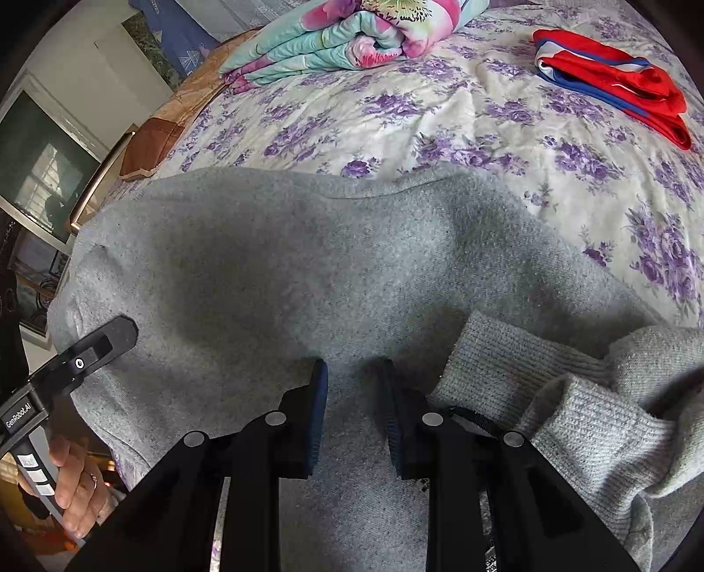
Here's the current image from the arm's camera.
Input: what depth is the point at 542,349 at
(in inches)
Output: 3.1 inches.
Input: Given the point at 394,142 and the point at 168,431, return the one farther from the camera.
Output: The point at 394,142.
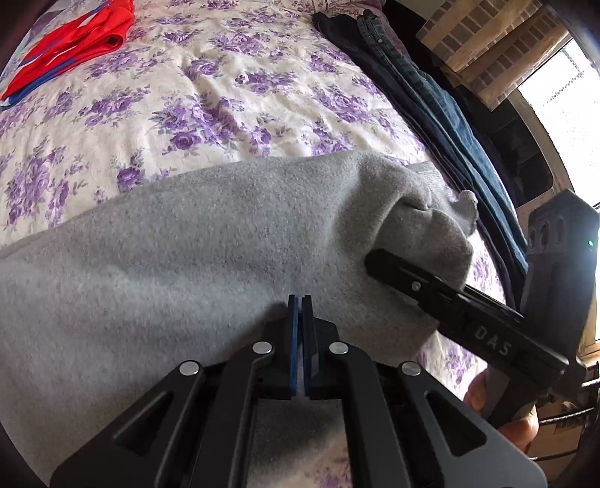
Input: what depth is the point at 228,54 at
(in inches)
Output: 7.1 inches.
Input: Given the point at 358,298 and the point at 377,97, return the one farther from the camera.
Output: The point at 377,97.
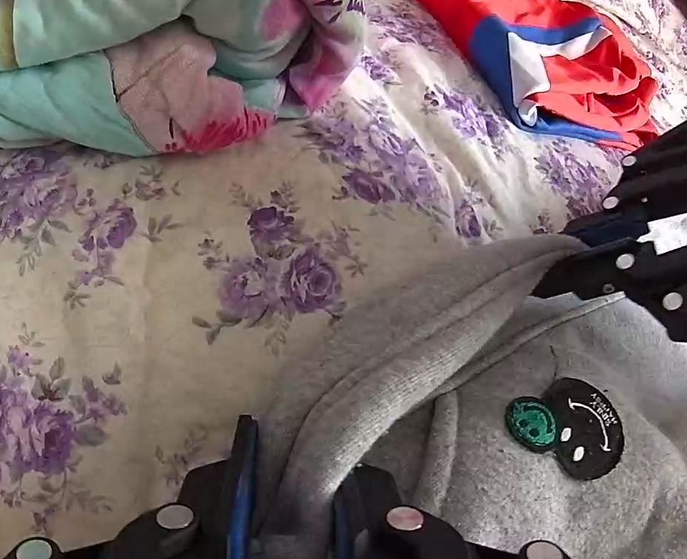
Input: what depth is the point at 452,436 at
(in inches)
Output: 4.6 inches.
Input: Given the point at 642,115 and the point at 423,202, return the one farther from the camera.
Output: The point at 642,115.
